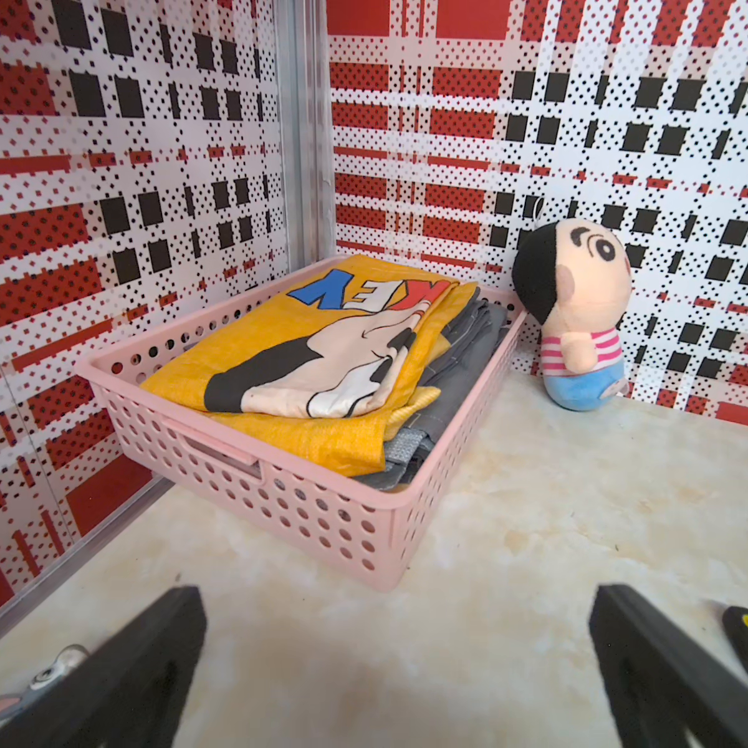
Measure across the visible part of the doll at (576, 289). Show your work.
Actual size ≈ 15.8 cm
Opposite edges: (555, 222), (609, 396)
Apparent size = sqrt((609 - 555)^2 + (396 - 222)^2) = 182 px
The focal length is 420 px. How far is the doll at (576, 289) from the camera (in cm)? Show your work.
Distance = focal length * actual size / apparent size = 420 * 15.8 / 182 = 36.5 cm
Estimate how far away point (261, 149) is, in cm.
42.6
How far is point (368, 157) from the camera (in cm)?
48.6
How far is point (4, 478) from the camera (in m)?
0.27
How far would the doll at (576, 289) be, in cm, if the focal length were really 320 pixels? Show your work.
Distance = focal length * actual size / apparent size = 320 * 15.8 / 182 = 27.8 cm
